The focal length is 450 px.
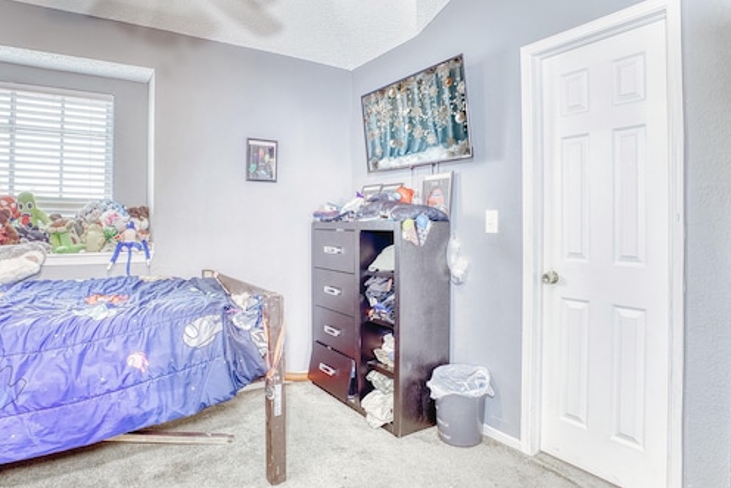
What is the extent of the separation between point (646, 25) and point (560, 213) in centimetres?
88

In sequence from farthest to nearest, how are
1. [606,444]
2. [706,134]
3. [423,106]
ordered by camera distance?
[423,106] → [606,444] → [706,134]

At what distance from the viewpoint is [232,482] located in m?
2.05

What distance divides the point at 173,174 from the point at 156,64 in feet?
2.44

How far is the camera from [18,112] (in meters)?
2.79

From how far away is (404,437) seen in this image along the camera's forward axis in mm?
2566

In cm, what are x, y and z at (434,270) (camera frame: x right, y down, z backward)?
(40, 15, -272)

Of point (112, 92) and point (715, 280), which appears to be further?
point (112, 92)

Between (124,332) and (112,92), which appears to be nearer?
(124,332)

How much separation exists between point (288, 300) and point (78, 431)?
1803 millimetres

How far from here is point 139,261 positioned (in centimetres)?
288

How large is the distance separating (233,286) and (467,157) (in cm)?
155

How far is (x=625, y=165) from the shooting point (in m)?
2.10

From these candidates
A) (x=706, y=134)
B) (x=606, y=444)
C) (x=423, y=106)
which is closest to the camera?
(x=706, y=134)

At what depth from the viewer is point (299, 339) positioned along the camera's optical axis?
3.50m

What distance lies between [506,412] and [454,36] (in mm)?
2176

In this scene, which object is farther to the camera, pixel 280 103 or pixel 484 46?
pixel 280 103

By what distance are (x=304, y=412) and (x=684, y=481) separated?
1.89m

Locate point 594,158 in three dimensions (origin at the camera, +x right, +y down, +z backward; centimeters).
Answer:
(107, -41, -221)

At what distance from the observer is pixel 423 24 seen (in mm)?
2914

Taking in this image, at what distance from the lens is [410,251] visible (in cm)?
260

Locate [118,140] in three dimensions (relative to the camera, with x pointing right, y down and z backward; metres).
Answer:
(-1.79, -0.75, -3.11)

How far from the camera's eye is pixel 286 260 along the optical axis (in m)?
3.46
